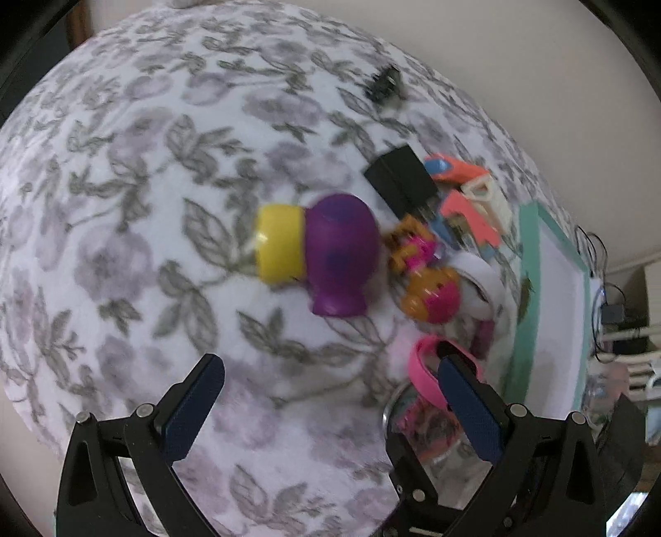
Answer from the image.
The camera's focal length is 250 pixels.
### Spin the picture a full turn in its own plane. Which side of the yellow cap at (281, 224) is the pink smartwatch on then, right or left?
Right

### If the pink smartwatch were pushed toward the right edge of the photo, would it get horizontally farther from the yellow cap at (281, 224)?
Yes

